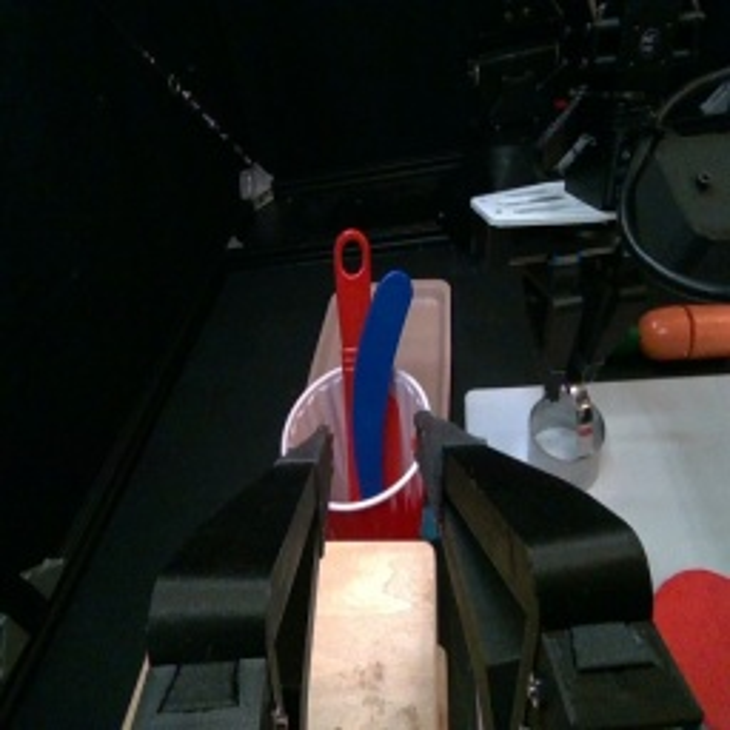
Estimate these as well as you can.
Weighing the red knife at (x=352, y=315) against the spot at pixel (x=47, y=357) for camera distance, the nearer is the red knife at (x=352, y=315).
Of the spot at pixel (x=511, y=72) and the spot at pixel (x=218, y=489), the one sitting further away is the spot at pixel (x=511, y=72).
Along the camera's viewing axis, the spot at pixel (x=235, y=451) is 44 cm out.
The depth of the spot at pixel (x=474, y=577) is 11 cm.
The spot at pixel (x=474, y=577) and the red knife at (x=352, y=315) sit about 21 cm from each other.
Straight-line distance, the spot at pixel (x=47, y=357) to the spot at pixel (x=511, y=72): 52 cm.
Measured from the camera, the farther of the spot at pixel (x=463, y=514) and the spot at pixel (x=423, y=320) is the spot at pixel (x=423, y=320).
